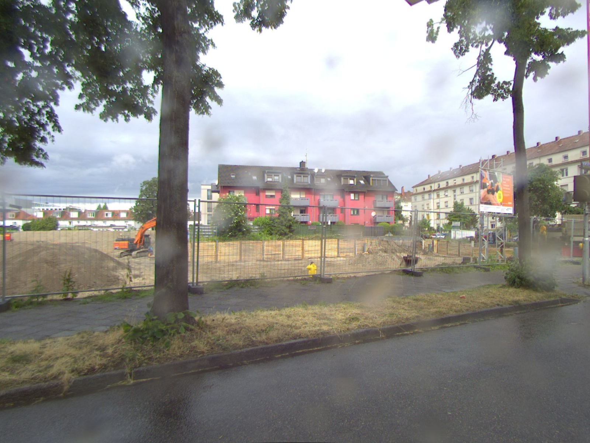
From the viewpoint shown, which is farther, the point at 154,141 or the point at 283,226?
the point at 283,226

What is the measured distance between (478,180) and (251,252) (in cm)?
3241

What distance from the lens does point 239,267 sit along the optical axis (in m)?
33.9

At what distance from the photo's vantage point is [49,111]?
18.8ft

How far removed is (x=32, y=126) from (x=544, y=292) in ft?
34.3

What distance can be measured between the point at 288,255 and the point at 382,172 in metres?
31.8

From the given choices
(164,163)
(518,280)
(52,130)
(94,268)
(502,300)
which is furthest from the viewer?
(94,268)

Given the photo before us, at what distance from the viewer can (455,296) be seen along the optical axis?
7.45 metres

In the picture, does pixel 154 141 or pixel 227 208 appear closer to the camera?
pixel 154 141

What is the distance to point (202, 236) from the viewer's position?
48.5 m

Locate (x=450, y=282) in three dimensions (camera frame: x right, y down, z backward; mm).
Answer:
(4091, 1534, -9496)

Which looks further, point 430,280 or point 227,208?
point 227,208

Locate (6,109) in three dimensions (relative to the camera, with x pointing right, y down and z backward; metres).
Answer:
(-4.49, -1.67, -5.68)

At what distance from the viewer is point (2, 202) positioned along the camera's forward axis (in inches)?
253

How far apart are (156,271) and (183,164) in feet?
4.49

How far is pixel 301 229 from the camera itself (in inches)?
2144

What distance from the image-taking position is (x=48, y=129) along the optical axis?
18.5ft

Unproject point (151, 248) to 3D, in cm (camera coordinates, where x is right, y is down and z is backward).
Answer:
(-185, 34, -468)

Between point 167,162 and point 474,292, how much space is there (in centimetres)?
676

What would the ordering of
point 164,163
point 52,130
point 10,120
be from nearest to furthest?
point 164,163 → point 10,120 → point 52,130

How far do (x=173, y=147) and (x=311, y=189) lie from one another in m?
62.5

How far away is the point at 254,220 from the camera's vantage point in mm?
53456

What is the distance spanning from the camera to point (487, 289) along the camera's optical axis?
326 inches
